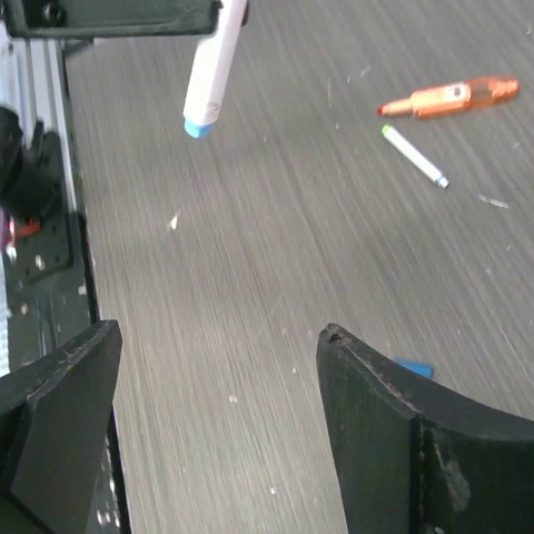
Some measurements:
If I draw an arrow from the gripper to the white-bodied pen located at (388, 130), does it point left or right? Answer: right
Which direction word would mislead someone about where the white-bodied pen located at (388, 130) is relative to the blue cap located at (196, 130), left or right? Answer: left
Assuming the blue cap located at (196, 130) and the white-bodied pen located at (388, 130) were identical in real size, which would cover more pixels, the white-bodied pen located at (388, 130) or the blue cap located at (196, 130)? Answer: the blue cap
